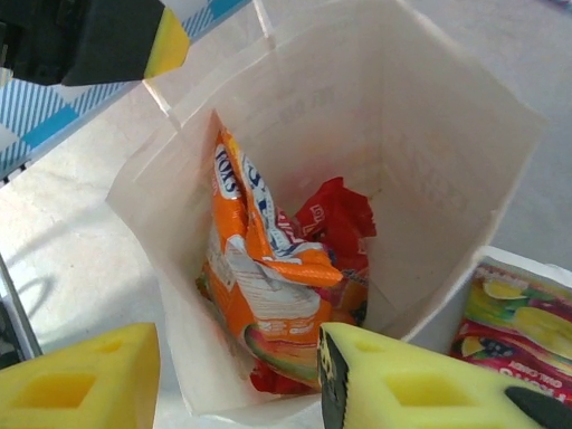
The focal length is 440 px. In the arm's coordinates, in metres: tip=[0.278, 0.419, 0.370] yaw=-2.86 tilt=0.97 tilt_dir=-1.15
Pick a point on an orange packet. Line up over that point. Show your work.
Orange packet: pixel (258, 257)
Where the gripper would land: (304, 392)
Offset right in the picture ≈ -0.011 m
Offset up in the picture ≈ 0.057 m
Picture right, in the arm's axes = (cos(yaw), sin(yaw)) = (cos(-2.86), sin(-2.86)) = (-0.961, -0.278)
Picture up, in the arm's axes = (-sin(yaw), cos(yaw)) = (0.278, -0.961)
Move = offset right × picture right + offset up × picture up = -0.011 × (-0.961, -0.278) + 0.057 × (0.278, -0.961) = (0.026, -0.052) m
New position = tip + move = (0.278, 0.419) + (0.026, -0.052) = (0.304, 0.367) m
Distance to move = √(0.026² + (-0.052)²) = 0.058 m
Already lined up (within 0.02 m)? 0.058 ≥ 0.02, so no
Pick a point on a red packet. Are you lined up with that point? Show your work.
Red packet: pixel (336, 218)
Where the gripper would land: (304, 392)
Offset right in the picture ≈ 0.036 m
Offset up in the picture ≈ 0.124 m
Picture right, in the arm's axes = (cos(yaw), sin(yaw)) = (cos(-2.86), sin(-2.86)) = (-0.961, -0.278)
Picture up, in the arm's axes = (-sin(yaw), cos(yaw)) = (0.278, -0.961)
Move = offset right × picture right + offset up × picture up = 0.036 × (-0.961, -0.278) + 0.124 × (0.278, -0.961) = (0.000, -0.129) m
New position = tip + move = (0.278, 0.419) + (0.000, -0.129) = (0.278, 0.290) m
Distance to move = √(0.000² + (-0.129)²) = 0.129 m
Lined up (within 0.02 m)? 0.129 ≥ 0.02, so no
